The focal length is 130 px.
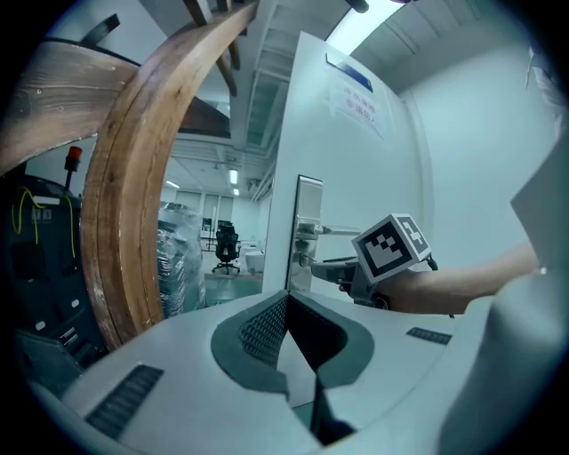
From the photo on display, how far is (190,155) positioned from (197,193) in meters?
1.136

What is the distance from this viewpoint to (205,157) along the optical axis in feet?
8.981

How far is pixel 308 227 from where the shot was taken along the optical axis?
1.042 feet

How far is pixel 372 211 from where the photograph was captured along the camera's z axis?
409mm

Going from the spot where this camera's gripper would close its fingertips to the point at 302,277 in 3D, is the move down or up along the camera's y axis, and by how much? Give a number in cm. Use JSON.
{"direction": "down", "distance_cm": 7.6}

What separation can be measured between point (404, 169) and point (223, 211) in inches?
147.92

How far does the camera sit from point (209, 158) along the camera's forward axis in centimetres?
276.4

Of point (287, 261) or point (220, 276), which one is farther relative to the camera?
point (220, 276)

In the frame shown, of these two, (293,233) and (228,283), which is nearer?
(293,233)

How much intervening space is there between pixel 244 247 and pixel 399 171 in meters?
3.666

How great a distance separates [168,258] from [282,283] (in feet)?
2.232

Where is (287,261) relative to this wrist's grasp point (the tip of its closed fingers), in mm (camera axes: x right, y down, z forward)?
(-6, 32, 203)

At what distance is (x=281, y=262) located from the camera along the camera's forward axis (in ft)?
1.011

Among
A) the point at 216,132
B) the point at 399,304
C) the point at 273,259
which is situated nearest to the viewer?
the point at 399,304

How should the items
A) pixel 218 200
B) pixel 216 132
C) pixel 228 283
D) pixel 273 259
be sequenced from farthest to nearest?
pixel 218 200 → pixel 228 283 → pixel 216 132 → pixel 273 259

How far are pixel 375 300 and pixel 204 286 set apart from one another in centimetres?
132.5

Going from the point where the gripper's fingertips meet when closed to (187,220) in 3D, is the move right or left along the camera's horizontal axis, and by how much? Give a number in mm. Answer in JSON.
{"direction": "left", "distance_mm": 624}

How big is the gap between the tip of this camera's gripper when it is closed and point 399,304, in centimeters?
16.0

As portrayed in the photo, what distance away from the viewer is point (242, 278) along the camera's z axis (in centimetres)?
264.6

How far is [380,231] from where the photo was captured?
148mm

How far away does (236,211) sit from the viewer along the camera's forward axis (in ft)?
11.372

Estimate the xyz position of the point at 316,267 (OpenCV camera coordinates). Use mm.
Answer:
(56, 77, 243)

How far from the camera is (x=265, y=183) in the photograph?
3.266 m

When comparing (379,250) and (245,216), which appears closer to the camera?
(379,250)

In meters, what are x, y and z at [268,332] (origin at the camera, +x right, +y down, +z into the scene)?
(-0.011, 0.065, 0.069)

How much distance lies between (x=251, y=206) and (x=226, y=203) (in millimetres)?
701

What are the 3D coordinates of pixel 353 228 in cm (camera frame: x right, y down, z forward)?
(15.5, 0.7, 29.5)
